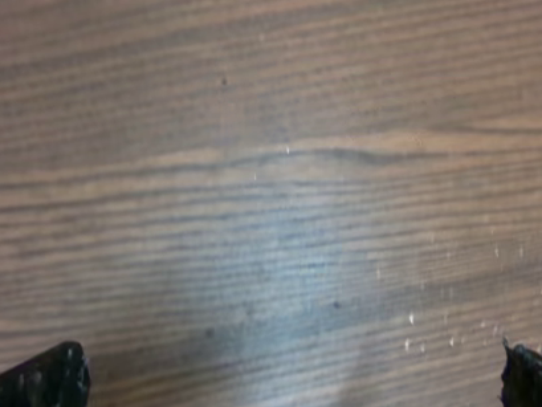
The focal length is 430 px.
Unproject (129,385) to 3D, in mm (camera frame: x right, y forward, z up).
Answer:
(-49, 151, -63)

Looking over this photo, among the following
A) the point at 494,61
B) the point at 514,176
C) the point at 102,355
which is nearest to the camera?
the point at 102,355

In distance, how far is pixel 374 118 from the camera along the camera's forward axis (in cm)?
20.2

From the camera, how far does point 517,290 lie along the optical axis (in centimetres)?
18.4

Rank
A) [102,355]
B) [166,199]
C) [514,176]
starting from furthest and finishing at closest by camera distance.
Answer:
1. [514,176]
2. [166,199]
3. [102,355]

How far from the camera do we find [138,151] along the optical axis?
7.08 inches

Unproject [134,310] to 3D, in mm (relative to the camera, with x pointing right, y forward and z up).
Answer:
(-50, 160, -39)

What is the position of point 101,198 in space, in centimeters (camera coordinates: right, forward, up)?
(-6.5, 17.1, 0.2)

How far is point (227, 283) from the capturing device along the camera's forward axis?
0.17m

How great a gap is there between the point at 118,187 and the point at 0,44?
0.262 feet

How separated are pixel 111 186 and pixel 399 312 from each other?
0.414 ft

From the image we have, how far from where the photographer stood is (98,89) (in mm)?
186

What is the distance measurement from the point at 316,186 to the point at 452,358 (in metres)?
0.09

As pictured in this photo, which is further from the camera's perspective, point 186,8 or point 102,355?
point 186,8

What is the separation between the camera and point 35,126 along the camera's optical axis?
0.581 ft

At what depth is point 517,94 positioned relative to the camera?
22.0 centimetres

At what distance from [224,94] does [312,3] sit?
0.234 ft

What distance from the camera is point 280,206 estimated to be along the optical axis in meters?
0.18

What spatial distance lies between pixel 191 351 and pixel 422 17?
0.20m

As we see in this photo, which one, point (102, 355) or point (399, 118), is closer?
point (102, 355)

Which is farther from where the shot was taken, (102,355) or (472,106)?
(472,106)

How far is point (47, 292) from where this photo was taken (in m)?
0.16

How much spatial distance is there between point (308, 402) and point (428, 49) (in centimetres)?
18.0
